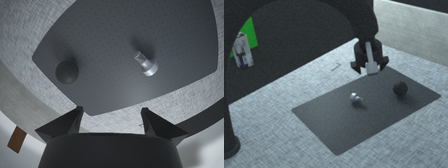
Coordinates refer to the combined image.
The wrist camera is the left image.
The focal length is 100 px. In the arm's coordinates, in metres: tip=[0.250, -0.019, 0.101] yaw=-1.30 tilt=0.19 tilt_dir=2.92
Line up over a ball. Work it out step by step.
Ball: at (67, 72)
Going straight down, the gripper lands at: (118, 61)
Offset right in the picture ≈ -0.087 m
Offset up in the picture ≈ -0.003 m
Picture right, in the arm's axes = (cos(yaw), sin(yaw)) = (cos(-1.30), sin(-1.30)) = (0.267, -0.964)
Picture up, in the arm's axes = (-sin(yaw), cos(yaw)) = (0.964, 0.267)
Move = offset right × picture right + offset up × picture up = -0.087 × (0.267, -0.964) + (-0.003) × (0.964, 0.267) = (-0.026, 0.083) m
Goal = tip + move = (0.250, -0.019) + (-0.026, 0.083) = (0.224, 0.064) m
Distance to move = √((-0.026)² + 0.083²) = 0.087 m
Lined up before moving (within 0.02 m)? 0.087 ≥ 0.02, so no
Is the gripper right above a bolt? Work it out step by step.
Bolt: at (146, 64)
Going straight down, the gripper lands at: (118, 61)
Offset right in the picture ≈ 0.047 m
Offset up in the picture ≈ 0.011 m, after correcting for the viewing angle (in raw pixels, the point is below the landing spot)
Picture right, in the arm's axes = (cos(yaw), sin(yaw)) = (cos(-1.30), sin(-1.30)) = (0.267, -0.964)
Picture up, in the arm's axes = (-sin(yaw), cos(yaw)) = (0.964, 0.267)
Move = offset right × picture right + offset up × picture up = 0.047 × (0.267, -0.964) + 0.011 × (0.964, 0.267) = (0.023, -0.042) m
Goal = tip + move = (0.250, -0.019) + (0.023, -0.042) = (0.273, -0.061) m
Distance to move = √(0.023² + (-0.042)²) = 0.048 m
Lined up (within 0.02 m)? 0.048 ≥ 0.02, so no
